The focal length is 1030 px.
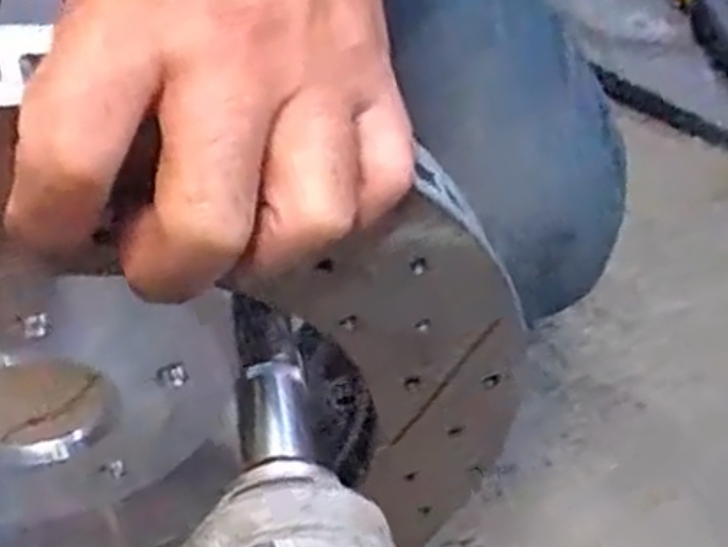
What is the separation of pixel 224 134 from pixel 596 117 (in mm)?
280

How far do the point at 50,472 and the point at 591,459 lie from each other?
12.43 inches

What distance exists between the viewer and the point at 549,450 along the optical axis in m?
0.601

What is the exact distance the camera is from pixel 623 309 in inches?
26.45

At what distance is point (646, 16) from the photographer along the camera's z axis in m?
0.857

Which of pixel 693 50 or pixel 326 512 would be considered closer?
pixel 326 512

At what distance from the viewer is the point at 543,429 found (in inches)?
24.03

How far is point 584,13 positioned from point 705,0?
96mm

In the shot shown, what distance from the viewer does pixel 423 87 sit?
1.378ft

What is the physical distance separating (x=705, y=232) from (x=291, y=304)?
466 millimetres

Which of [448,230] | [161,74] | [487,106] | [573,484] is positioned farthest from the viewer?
[573,484]

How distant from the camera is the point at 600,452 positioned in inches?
23.82

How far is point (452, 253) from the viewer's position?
332 mm

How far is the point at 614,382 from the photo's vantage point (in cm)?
64.1

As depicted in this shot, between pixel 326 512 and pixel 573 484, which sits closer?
pixel 326 512

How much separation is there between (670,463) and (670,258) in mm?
156

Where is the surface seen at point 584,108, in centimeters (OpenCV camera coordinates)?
(10.0, -7.5, 47.6)

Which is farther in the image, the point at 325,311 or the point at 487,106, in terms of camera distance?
the point at 487,106

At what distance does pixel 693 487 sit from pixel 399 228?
35.6 cm

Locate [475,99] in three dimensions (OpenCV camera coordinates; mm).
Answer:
(46, -73, 434)

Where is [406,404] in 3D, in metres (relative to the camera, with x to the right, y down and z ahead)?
(0.016, 0.050, 0.387)

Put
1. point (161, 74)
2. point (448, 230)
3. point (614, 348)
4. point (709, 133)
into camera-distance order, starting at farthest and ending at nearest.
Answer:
point (709, 133) > point (614, 348) > point (448, 230) > point (161, 74)

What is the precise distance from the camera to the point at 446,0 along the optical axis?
446mm
